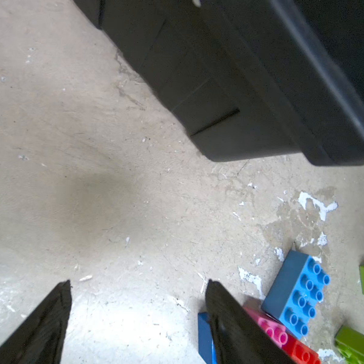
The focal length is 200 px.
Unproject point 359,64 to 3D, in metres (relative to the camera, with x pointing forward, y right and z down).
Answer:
(0.081, 0.057, -0.037)

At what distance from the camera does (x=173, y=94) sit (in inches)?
6.04

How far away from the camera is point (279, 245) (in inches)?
9.06

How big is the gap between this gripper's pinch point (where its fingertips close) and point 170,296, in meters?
0.086

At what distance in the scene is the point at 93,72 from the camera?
149 mm

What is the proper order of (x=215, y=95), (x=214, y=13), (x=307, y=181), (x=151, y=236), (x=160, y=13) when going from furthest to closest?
(x=307, y=181)
(x=151, y=236)
(x=215, y=95)
(x=160, y=13)
(x=214, y=13)

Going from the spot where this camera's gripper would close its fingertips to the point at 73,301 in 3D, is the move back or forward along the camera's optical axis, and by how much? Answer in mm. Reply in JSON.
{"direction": "forward", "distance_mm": 40}

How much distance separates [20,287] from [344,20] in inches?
7.80

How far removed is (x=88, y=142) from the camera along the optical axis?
144 millimetres

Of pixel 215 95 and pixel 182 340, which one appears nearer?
pixel 215 95

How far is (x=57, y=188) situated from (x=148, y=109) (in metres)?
0.094

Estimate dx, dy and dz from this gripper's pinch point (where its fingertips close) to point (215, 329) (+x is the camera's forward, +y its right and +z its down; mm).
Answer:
(1, 33, 11)

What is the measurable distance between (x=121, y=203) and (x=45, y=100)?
92 millimetres

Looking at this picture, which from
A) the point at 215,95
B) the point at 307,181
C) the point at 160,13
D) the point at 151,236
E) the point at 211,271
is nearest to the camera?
the point at 160,13

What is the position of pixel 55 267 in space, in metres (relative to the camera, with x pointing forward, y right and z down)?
(0.129, -0.089, 0.057)

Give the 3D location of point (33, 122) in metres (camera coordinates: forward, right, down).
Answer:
(0.127, -0.105, -0.040)

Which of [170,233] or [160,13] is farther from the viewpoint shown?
[170,233]

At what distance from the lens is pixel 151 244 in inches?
6.48

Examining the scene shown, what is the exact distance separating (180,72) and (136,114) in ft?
0.165

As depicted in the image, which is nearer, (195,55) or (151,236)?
(195,55)

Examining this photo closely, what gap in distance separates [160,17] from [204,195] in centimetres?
12.9

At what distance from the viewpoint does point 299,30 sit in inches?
3.05

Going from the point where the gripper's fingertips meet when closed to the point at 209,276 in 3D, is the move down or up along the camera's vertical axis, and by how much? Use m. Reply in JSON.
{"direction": "down", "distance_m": 0.029}

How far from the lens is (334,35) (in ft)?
0.255

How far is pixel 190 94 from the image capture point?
0.143m

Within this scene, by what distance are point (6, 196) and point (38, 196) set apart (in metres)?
0.019

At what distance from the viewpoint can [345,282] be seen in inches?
10.83
